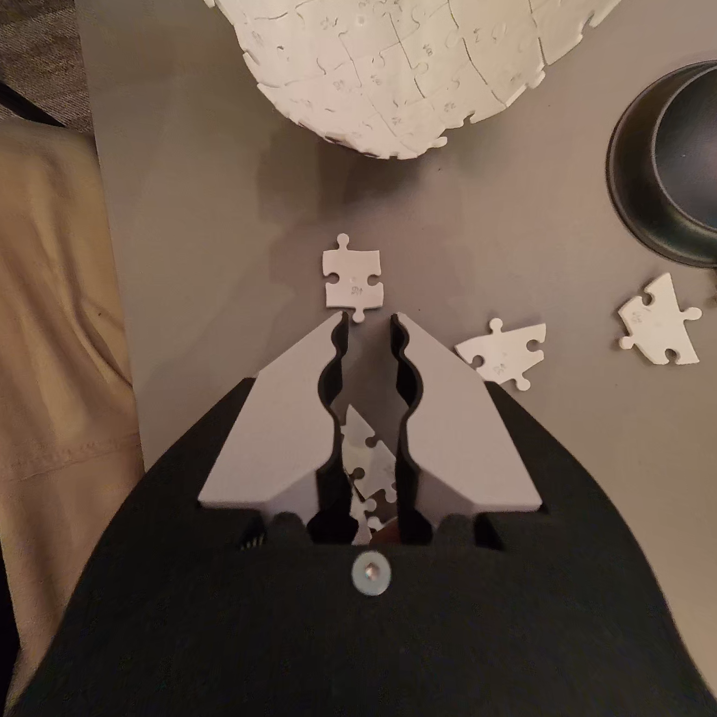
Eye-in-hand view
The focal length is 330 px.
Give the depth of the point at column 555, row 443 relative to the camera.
0.075 m

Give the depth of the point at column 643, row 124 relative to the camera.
0.132 m

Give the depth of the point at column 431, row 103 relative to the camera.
0.124 m

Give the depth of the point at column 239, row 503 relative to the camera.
0.065 m

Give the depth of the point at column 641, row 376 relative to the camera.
0.141 m

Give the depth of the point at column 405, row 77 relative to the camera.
0.123 m

